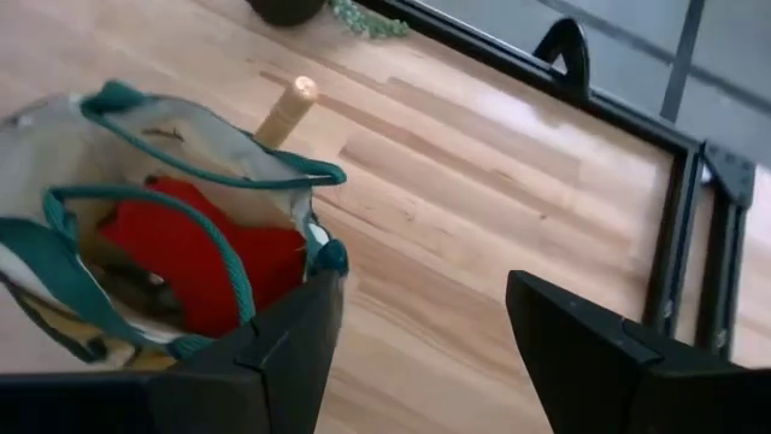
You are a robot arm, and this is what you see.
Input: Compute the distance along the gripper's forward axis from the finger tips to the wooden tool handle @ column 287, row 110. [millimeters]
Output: 127
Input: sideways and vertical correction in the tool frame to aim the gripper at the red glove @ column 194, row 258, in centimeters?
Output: 14.4 left / 6.2 down
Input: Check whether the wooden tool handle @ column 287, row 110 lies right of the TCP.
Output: no
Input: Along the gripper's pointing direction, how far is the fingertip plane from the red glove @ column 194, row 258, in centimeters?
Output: 13.9
